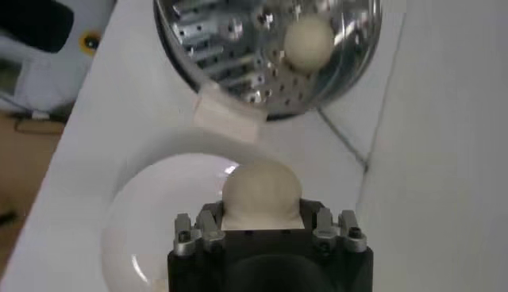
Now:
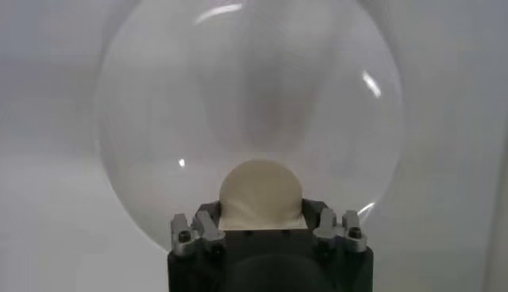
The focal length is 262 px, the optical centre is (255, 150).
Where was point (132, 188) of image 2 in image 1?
[109, 263]
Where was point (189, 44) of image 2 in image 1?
[170, 187]
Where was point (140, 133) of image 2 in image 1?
[125, 230]
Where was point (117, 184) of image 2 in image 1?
[102, 259]
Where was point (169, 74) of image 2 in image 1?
[154, 200]
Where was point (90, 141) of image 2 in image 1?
[91, 226]
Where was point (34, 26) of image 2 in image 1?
[86, 156]
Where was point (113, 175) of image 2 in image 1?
[101, 254]
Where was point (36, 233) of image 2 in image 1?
[30, 279]
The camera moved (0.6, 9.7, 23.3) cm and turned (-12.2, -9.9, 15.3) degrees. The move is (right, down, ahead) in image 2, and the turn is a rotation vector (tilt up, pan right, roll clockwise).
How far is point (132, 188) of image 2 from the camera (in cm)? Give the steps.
In image 1: (109, 263)
Lens distortion: small
Corrected for the turn = (109, 263) rotated by (12.2, 9.9, -15.3) degrees = (194, 221)
Parallax in x = 194 - 132 = 62 px
Pixels from centre = 194 - 255 = -61 px
Depth = (focal length × move right - pixels from centre × move ahead) / parallax = (262 × 0.6 - (-61) × 23.3) / 62 = (157.2 - (-1421.3)) / 62 = 1578.5 / 62 = 25.5 cm
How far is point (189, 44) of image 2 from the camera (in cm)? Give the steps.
In image 1: (170, 187)
Lens distortion: small
Corrected for the turn = (170, 187) rotated by (12.2, 9.9, -15.3) degrees = (223, 145)
Parallax in y = 145 - 44 = 101 px
Pixels from centre = 145 - 150 = -5 px
Depth = (focal length × move down - pixels from centre × move ahead) / parallax = (262 × 9.7 - (-5) × 23.3) / 101 = (2541.4 - (-116.5)) / 101 = 2657.9 / 101 = 26.3 cm
